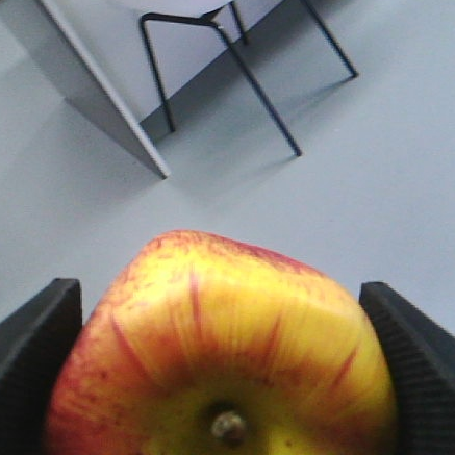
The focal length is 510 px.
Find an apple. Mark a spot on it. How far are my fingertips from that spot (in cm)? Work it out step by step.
Where the fingertips would meet: at (223, 316), depth ≈ 12.0 cm
Apple: at (220, 346), depth ≈ 9.2 cm
Ahead = object depth − fingertip depth = 9.2 − 12.0 = -2.8 cm
Right of the fingertips ≈ -0.1 cm
Down from the fingertips ≈ -0.2 cm
Straight-line distance = √(ahead² + right² + down²) = √((-2.8)² + (-0.1)² + (-0.2)²) = 2.8 cm
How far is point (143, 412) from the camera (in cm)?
9.3
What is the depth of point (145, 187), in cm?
168.3
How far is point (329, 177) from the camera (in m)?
1.44
